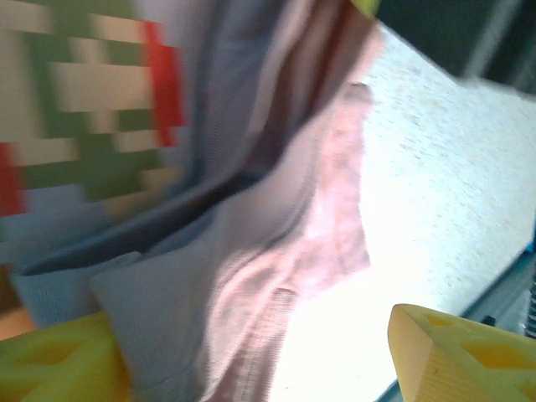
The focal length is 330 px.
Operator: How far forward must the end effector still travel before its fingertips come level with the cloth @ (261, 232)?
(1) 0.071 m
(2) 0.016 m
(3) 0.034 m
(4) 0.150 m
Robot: 1
